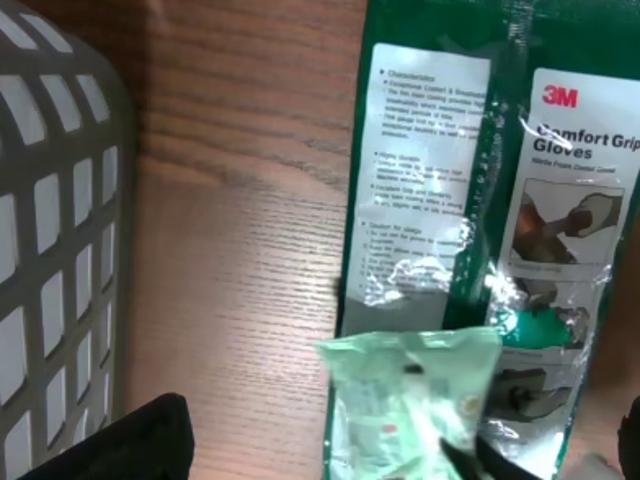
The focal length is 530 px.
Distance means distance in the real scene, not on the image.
### Give me the direct distance from the spot at column 565, row 324 to the spot at column 322, row 116. Tell me briefly.
Roughly 15.6 centimetres.

### Which is closer to where the photo was taken from, the spot at column 231, row 395 or the spot at column 322, row 116? Tell me briefly.
The closer one is the spot at column 322, row 116.

### How much distance separates the camera from the spot at column 173, row 235? Tell me briefly.
I'd say 27.6 centimetres.

### Compute the depth of the spot at column 108, row 17 in camera coordinates. Tell me briefly.
It's about 24.2 centimetres away.

